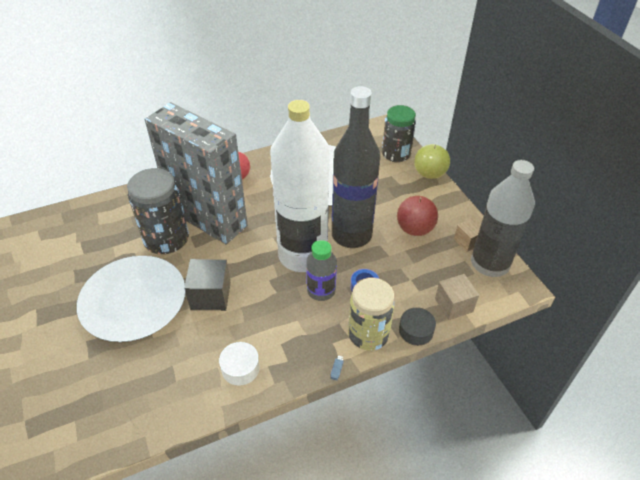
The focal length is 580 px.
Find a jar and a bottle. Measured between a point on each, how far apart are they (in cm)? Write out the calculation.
Jar: pixel (371, 314), depth ≈ 82.9 cm
Bottle: pixel (321, 271), depth ≈ 90.9 cm
Difference across the image ≈ 9.1 cm
Depth difference = 90.9 − 82.9 = 8.0 cm
Distance = √(difference across the image² + depth difference²) = √(9.1² + 8.0²) = 12.1 cm
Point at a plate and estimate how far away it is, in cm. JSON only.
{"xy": [130, 298], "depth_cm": 96.3}
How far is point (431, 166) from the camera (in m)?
1.126
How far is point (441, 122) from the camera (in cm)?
239.5
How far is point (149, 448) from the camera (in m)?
0.797
